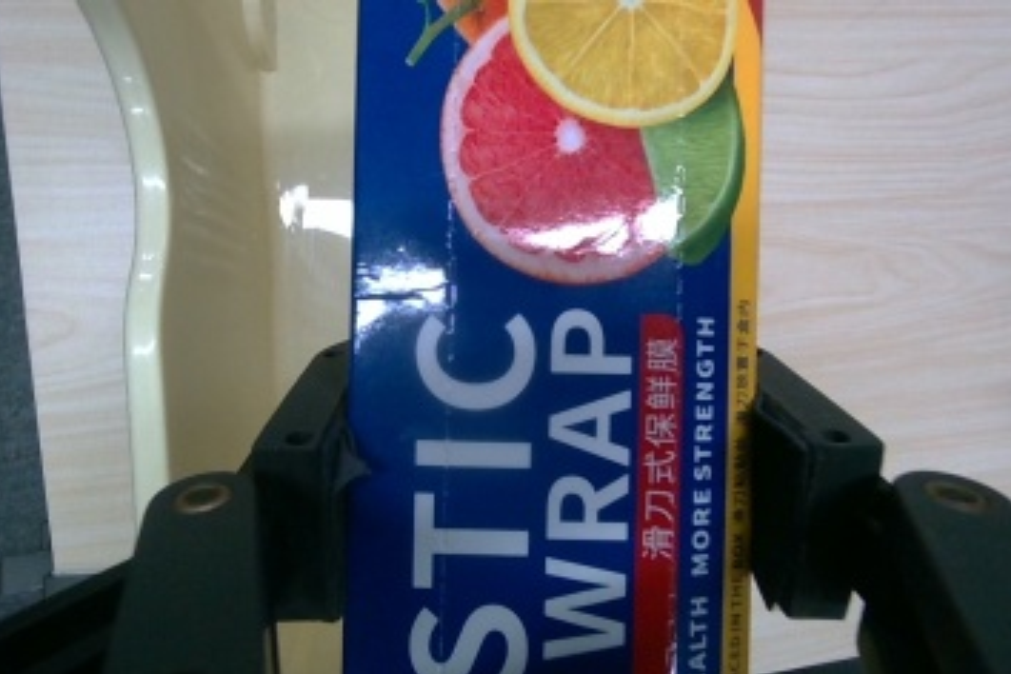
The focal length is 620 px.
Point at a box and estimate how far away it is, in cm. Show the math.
Location: (555, 192)
Endpoints: (352, 338), (751, 346)
Size in the image = √((751 - 352)² + (346 - 338)²) = 399 px
Physical size ≈ 5.3 cm
Distance = focal length · physical size / size in the image = 620 · 5.3 / 399 = 8.2 cm
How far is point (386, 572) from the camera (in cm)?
8.0
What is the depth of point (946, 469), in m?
0.402
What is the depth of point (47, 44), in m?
0.306
